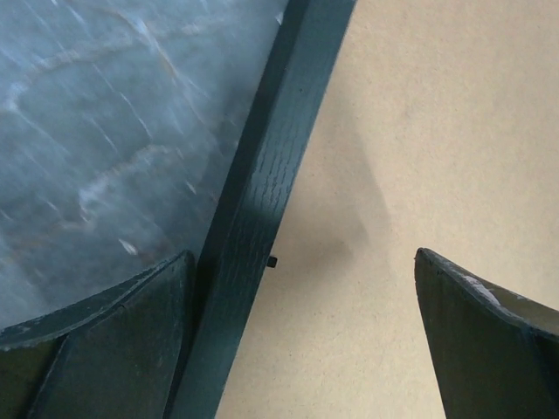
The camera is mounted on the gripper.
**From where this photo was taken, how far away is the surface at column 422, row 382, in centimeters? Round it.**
About 20 centimeters.

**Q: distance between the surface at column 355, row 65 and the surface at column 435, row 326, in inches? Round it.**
About 4 inches.

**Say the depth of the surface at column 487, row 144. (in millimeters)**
About 190 millimeters.

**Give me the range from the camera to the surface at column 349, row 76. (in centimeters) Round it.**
About 16 centimeters.

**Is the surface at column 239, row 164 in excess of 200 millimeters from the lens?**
Nope.

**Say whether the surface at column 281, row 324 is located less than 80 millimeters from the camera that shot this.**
Nope.

